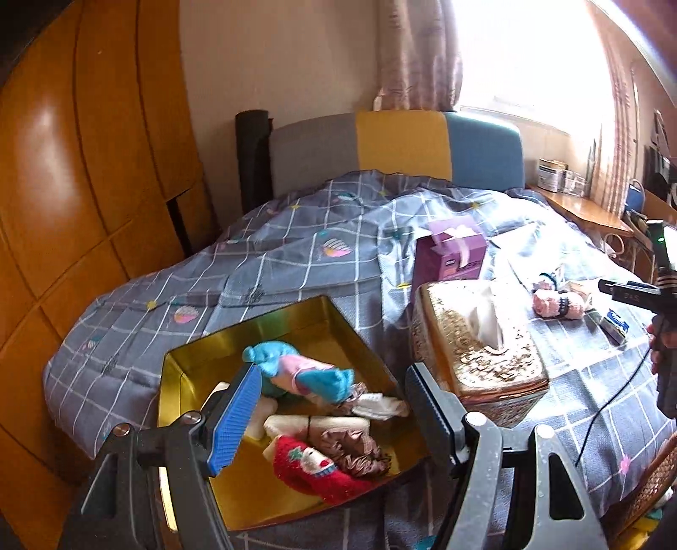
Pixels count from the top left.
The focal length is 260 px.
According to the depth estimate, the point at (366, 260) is 56.0 cm from the camera.
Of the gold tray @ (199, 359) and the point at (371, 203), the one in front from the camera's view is the gold tray @ (199, 359).
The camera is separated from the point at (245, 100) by 101.3 cm.
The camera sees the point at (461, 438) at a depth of 6.4 cm.
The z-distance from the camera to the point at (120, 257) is 73.6 cm.
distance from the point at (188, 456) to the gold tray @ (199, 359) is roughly 36.0 cm
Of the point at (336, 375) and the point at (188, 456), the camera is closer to the point at (188, 456).
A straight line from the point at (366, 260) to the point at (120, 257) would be 89.8 cm long.
